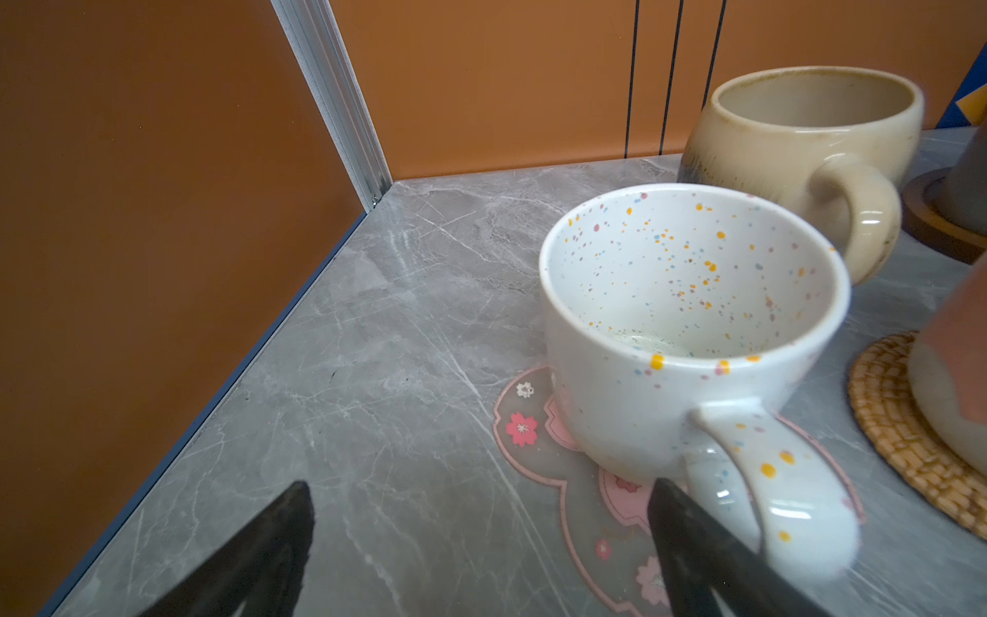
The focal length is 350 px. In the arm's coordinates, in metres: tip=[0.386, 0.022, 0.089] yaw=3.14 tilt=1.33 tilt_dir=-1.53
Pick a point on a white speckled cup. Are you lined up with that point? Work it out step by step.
White speckled cup: pixel (697, 288)
Spot straight below the gripper: (514, 576)
Offset right in the picture ≈ 0.099 m
Offset up in the picture ≈ 0.086 m
Picture right, in the arm's axes = (cos(yaw), sin(yaw)) = (cos(3.14), sin(3.14)) = (-1.000, 0.002)
Picture up, in the arm's axes = (-sin(yaw), cos(yaw)) = (-0.002, -1.000)
Move = offset right × picture right + offset up × picture up = 0.099 × (-1.000, 0.002) + 0.086 × (-0.002, -1.000) = (-0.099, -0.086) m
Target = tip + move = (0.386, 0.022) + (-0.099, -0.086) = (0.287, -0.064) m
Distance to move = √((-0.099)² + (-0.086)²) = 0.131 m
Lined up (within 0.02 m)? 0.131 ≥ 0.02, so no
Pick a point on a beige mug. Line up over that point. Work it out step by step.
Beige mug: pixel (803, 135)
Spot straight below the gripper: (514, 576)
Offset right in the picture ≈ 0.155 m
Offset up in the picture ≈ 0.127 m
Picture right, in the arm's axes = (cos(yaw), sin(yaw)) = (cos(3.14), sin(3.14)) = (-1.000, 0.002)
Picture up, in the arm's axes = (-sin(yaw), cos(yaw)) = (-0.002, -1.000)
Move = offset right × picture right + offset up × picture up = 0.155 × (-1.000, 0.002) + 0.127 × (-0.002, -1.000) = (-0.155, -0.127) m
Target = tip + move = (0.386, 0.022) + (-0.155, -0.127) = (0.231, -0.105) m
Distance to move = √((-0.155)² + (-0.127)²) = 0.200 m
Lined up before moving (within 0.02 m)? 0.200 ≥ 0.02, so no
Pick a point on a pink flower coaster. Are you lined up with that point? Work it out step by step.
Pink flower coaster: pixel (601, 502)
Spot straight below the gripper: (514, 576)
Offset right in the picture ≈ 0.042 m
Offset up in the picture ≈ 0.023 m
Picture right, in the arm's axes = (cos(yaw), sin(yaw)) = (cos(3.14), sin(3.14)) = (-1.000, 0.002)
Picture up, in the arm's axes = (-sin(yaw), cos(yaw)) = (-0.002, -1.000)
Move = offset right × picture right + offset up × picture up = 0.042 × (-1.000, 0.002) + 0.023 × (-0.002, -1.000) = (-0.042, -0.023) m
Target = tip + move = (0.386, 0.022) + (-0.042, -0.023) = (0.344, -0.001) m
Distance to move = √((-0.042)² + (-0.023)²) = 0.048 m
Lined up (within 0.02 m)? 0.048 ≥ 0.02, so no
